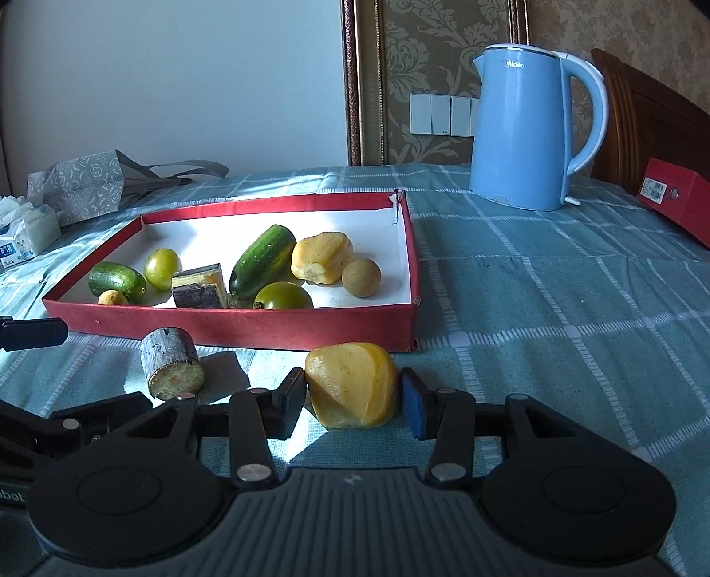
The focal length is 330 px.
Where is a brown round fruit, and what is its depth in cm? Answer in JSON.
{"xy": [361, 278], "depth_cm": 22.5}
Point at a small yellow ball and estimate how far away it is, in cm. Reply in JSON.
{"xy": [113, 298], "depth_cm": 20.3}
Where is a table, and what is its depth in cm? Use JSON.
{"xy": [554, 311], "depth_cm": 21.5}
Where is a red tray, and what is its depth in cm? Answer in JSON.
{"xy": [248, 326], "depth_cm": 18.3}
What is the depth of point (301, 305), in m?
0.190
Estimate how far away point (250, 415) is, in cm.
7.9
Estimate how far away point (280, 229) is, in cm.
26.5
